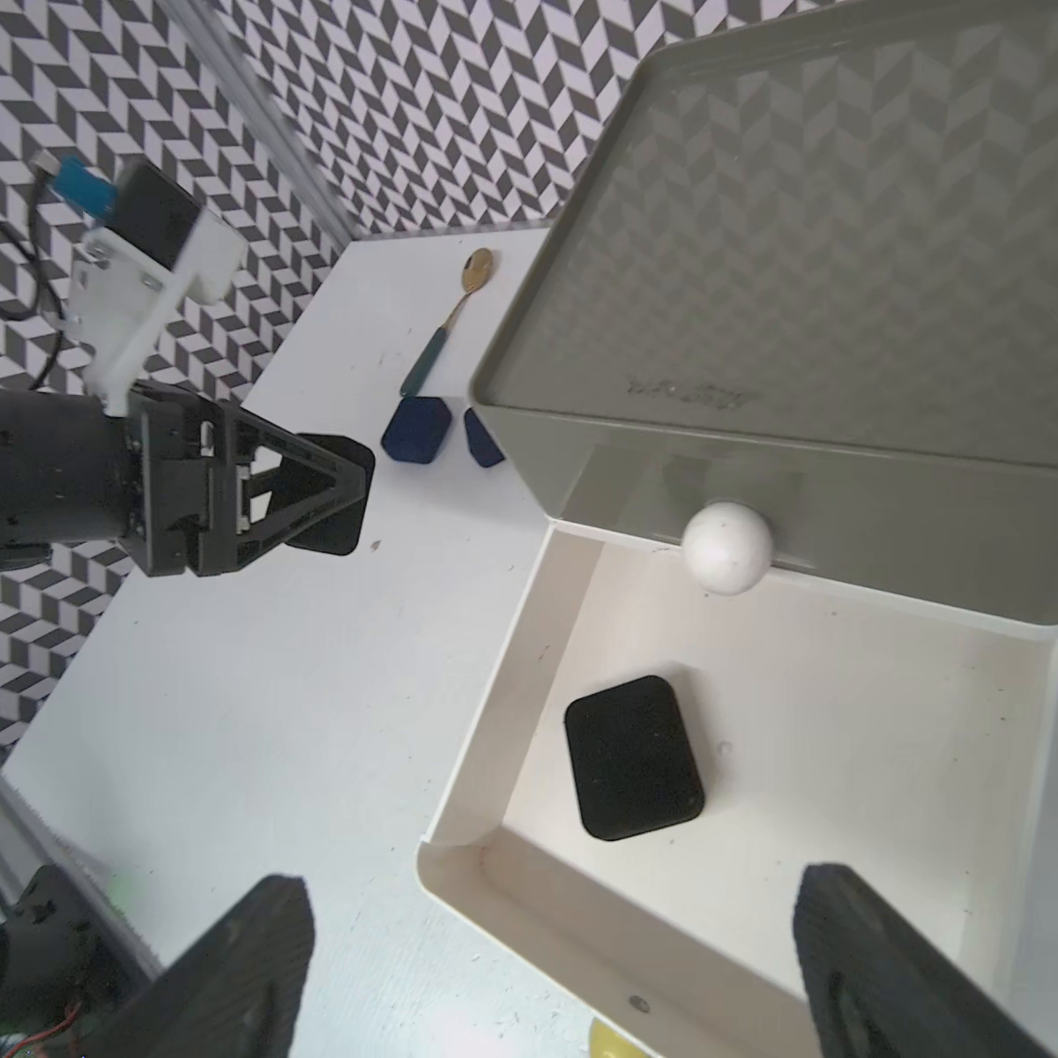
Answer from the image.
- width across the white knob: 3 centimetres.
